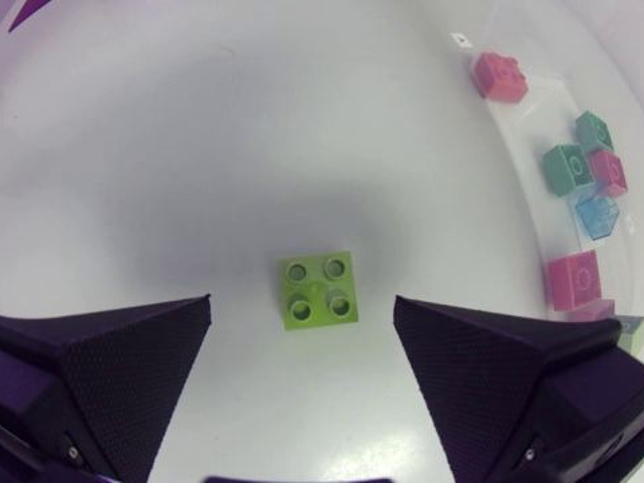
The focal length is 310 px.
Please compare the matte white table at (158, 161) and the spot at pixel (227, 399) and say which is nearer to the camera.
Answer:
The spot at pixel (227, 399) is closer to the camera.
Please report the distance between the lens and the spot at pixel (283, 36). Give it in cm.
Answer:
Looks like 18.2 centimeters.
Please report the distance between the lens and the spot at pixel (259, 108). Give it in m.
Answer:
0.166 meters from the camera.
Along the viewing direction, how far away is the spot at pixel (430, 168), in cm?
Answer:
16.5 centimeters.
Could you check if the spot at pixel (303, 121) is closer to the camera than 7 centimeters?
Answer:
No.
